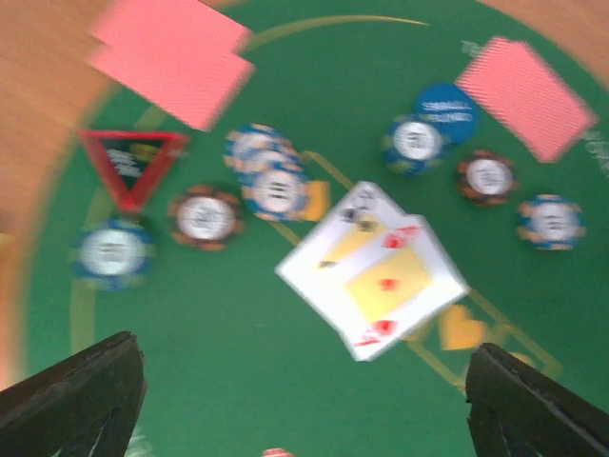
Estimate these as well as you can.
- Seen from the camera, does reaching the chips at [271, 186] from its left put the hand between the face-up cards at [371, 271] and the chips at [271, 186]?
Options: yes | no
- no
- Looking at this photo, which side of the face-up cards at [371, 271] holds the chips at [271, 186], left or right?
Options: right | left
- left
